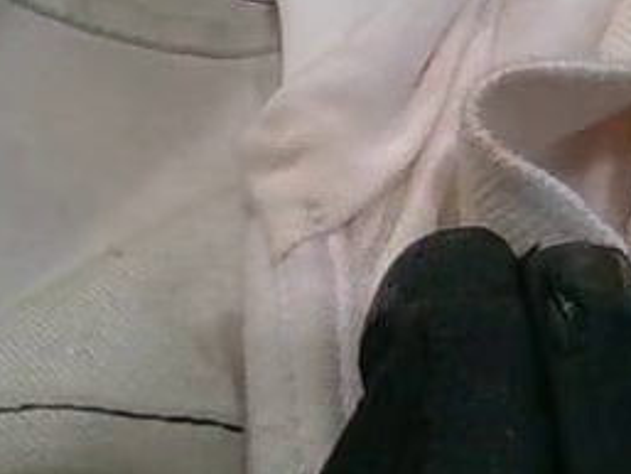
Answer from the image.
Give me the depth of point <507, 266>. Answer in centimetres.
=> 8.9 cm
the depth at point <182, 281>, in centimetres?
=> 12.0 cm
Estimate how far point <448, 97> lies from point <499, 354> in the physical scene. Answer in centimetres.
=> 6.0 cm
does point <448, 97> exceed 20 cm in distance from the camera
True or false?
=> False
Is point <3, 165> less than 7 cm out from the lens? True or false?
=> False
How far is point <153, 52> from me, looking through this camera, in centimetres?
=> 17.7 cm
